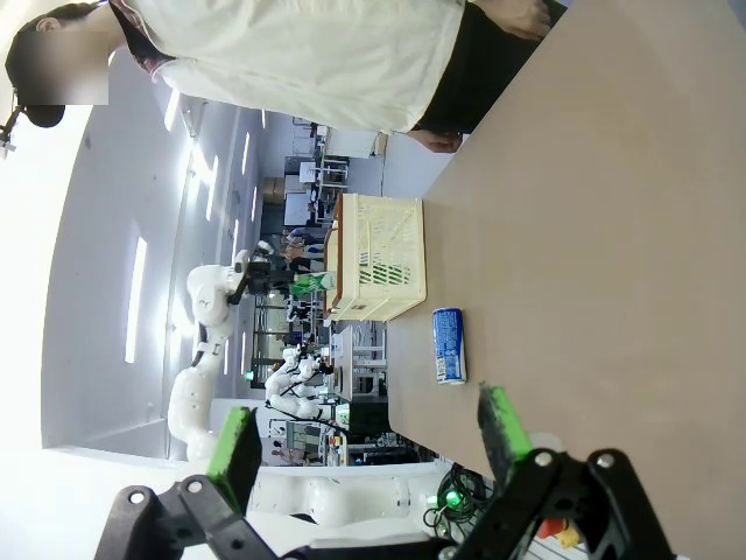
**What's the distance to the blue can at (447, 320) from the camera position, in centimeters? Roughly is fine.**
74 cm.

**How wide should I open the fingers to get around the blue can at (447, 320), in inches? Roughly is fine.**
2 in.

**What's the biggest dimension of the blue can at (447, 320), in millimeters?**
133 mm.

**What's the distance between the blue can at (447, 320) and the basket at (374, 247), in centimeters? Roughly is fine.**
29 cm.

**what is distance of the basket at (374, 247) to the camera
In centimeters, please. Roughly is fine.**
95 cm.

